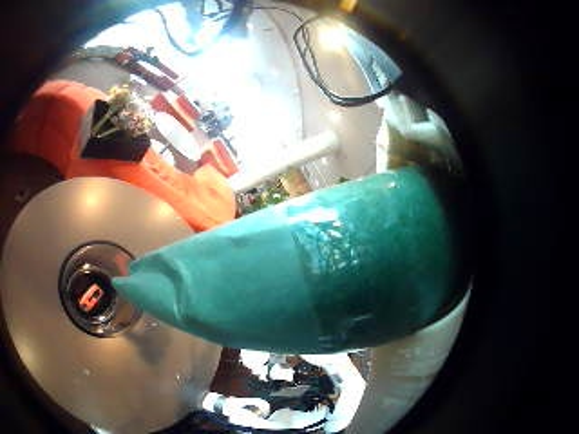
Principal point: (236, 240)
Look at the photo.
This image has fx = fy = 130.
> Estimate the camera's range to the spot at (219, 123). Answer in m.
That's 4.26 m.
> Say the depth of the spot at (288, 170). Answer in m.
It's roughly 2.91 m from the lens.
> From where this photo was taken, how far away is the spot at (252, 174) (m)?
Maybe 2.96 m.
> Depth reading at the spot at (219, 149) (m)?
Roughly 3.01 m.
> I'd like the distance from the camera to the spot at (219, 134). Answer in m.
The depth is 4.56 m.
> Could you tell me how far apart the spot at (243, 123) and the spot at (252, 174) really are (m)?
About 2.83 m, straight-line.
